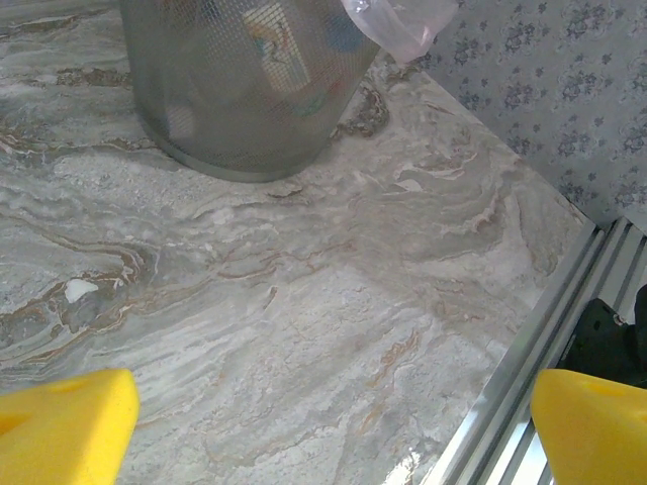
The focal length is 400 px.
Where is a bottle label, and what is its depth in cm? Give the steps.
Position in the image: (266, 22)
Edge pixels: (261, 55), (295, 41)
Size in the image = √((295 - 261)² + (55 - 41)²) = 37 px
Physical size ≈ 2.7 cm
Depth = focal length · physical size / size in the image = 400 · 2.7 / 37 = 29.2 cm
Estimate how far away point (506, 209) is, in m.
0.531
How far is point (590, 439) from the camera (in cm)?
7.4
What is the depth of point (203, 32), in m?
0.279
